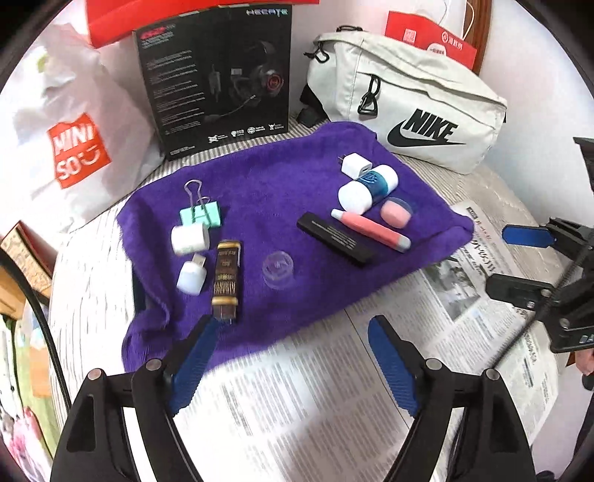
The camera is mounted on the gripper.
How do the brown-gold stick seen at (227, 284) and the black headset box seen at (215, 74) compare, which is closer to the camera?
The brown-gold stick.
How do the small white plug seen at (192, 277) and the blue-and-white case seen at (368, 187) compare, which is closer to the camera?
The small white plug.
How do the purple towel seen at (260, 193) and the pink pen seen at (371, 230) compare, which is closer to the camera?
The pink pen.
How do the white charger seen at (355, 165) and pixel (250, 346) compare, which is closer to the camera?
Pixel (250, 346).
